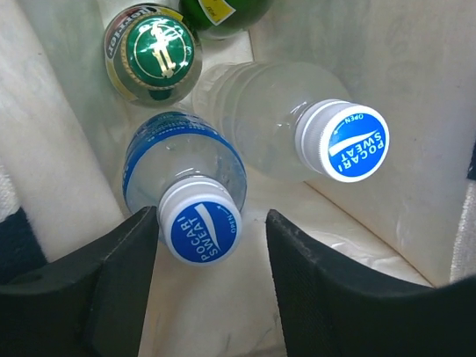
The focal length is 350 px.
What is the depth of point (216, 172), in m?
0.162
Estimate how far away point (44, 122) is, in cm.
10.1
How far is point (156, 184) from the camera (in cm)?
15.7
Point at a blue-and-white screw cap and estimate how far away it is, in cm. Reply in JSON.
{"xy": [198, 212], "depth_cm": 12.5}
